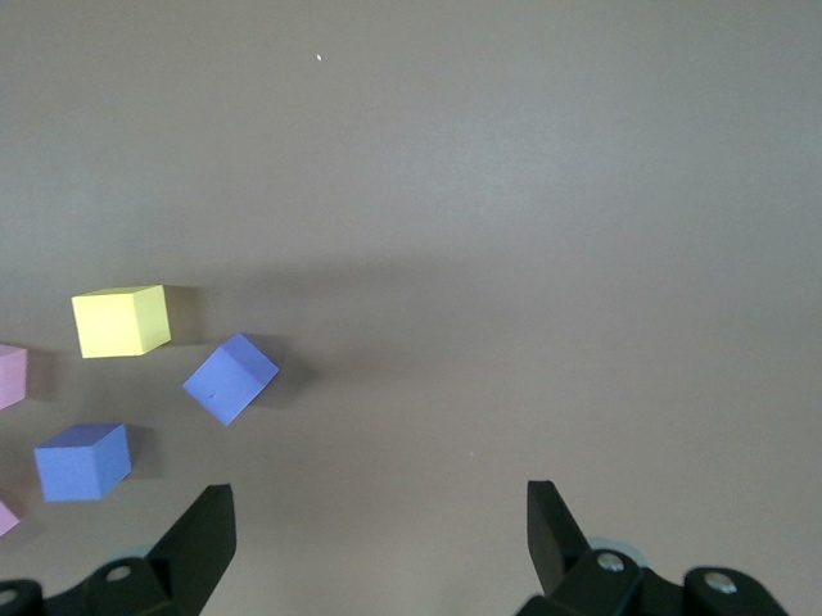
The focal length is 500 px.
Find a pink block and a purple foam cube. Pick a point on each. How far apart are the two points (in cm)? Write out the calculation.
Pink block: at (13, 358), depth ≈ 53.5 cm
Purple foam cube: at (233, 377), depth ≈ 49.2 cm
Difference in the image plane ≈ 25.6 cm
Depth difference = 53.5 - 49.2 = 4.3 cm
Total distance = √(difference in the image plane² + depth difference²) = √(25.6² + 4.3²) = 26.0 cm
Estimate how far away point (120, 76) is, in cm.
49.8
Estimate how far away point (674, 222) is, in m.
0.520
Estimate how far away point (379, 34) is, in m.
0.489
